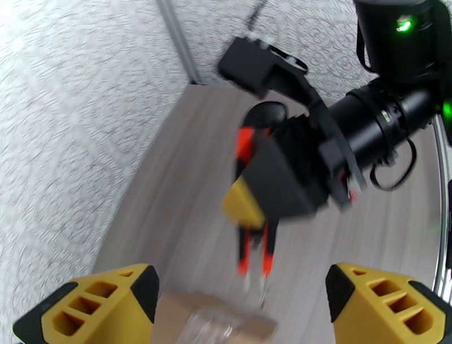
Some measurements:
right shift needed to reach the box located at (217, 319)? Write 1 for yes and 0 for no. 0
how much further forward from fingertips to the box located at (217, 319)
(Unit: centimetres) I'd say 5.3 centimetres.
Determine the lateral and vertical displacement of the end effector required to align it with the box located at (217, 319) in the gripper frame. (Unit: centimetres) It's 2.2 centimetres left and 15.8 centimetres down in the gripper's frame.
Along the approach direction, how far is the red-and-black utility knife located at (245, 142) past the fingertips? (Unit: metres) 0.114 metres in the pointing direction.
